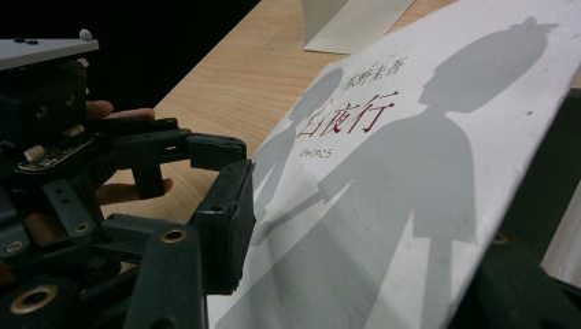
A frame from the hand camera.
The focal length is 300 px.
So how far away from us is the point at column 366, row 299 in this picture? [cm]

6.7

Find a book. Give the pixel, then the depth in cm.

column 413, row 170, 8.2 centimetres

